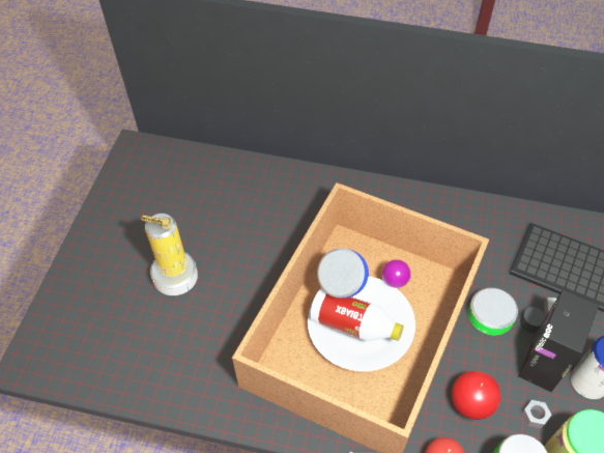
In this picture, how far from the camera is the cap at (x=531, y=319)? Round it.

It's roughly 1.2 m from the lens.

Determine whether the can at (x=492, y=311) is positioned at a distance of less than 0.7 m from the camera. (yes/no)

No

Depth to the point at (x=495, y=292), please. Round it.

1.2 m, roughly.

the depth at the point at (x=346, y=207)? Round it.

Roughly 1.3 m from the viewpoint.

how far between the can at (x=492, y=311) and the point at (x=389, y=313)
Round it.

Estimated: 0.2 m.

Quick one: depth of the point at (x=346, y=243)? Round it.

The point at (x=346, y=243) sits about 1.3 m away.

Depth of the point at (x=305, y=267) from the viewer? Round it.

1.3 m.

What is the depth value of the point at (x=283, y=357)? Round it.

Around 1.2 m.

